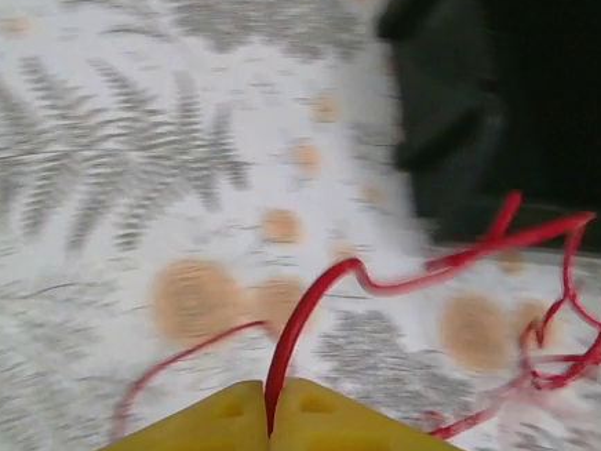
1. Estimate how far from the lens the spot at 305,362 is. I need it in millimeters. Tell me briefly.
Measured from the camera, the spot at 305,362 is 246 mm away.
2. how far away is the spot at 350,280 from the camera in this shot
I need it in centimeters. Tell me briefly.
The spot at 350,280 is at a depth of 26.9 cm.
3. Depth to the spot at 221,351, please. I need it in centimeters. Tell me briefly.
In this image, the depth of the spot at 221,351 is roughly 23.2 cm.
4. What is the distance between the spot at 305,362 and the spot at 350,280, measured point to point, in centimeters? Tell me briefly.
Straight-line distance, the spot at 305,362 to the spot at 350,280: 4.8 cm.
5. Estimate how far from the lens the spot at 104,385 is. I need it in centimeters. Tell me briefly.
The spot at 104,385 lies at roughly 20.9 cm from the camera.
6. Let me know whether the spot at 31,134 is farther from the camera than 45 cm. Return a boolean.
false
